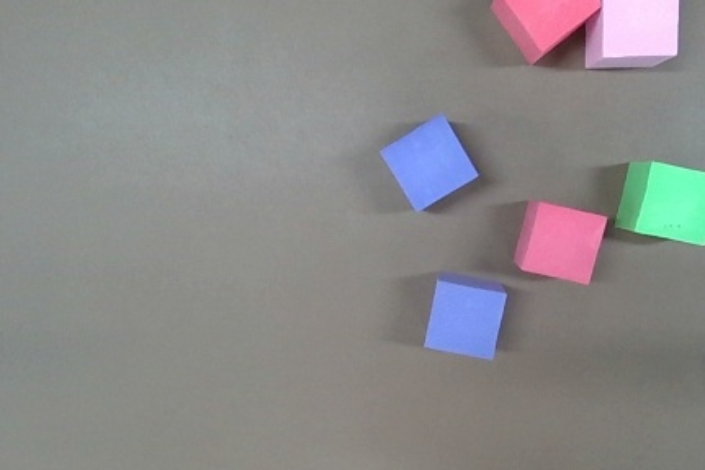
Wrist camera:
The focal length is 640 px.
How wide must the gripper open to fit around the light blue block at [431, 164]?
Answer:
61 millimeters.
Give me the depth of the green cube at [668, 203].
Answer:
527 millimeters.
